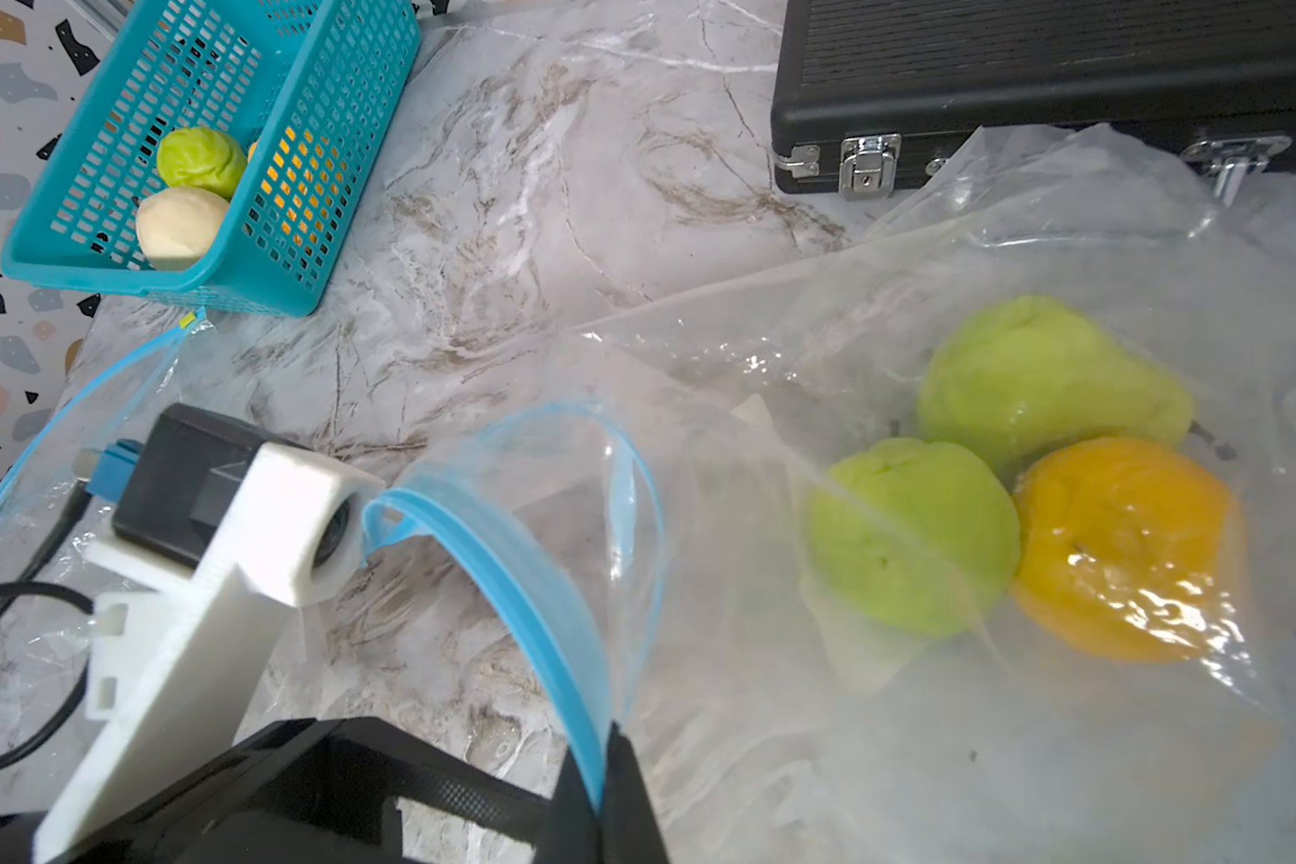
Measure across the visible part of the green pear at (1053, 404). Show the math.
Real span ≈ 6.4 cm
Edges: (1016, 473), (1097, 325)
Span in the image = √((1097 - 1016)² + (473 - 325)²) = 169 px
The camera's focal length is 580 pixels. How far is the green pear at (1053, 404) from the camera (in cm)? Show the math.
Distance from the camera = focal length · real span / span in the image = 580 · 6.4 / 169 = 22.0 cm
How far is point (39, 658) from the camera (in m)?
0.451
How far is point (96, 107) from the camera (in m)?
0.486
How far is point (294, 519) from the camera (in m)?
0.125
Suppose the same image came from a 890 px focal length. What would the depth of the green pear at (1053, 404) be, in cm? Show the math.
Distance from the camera = focal length · real span / span in the image = 890 · 6.4 / 169 = 33.7 cm
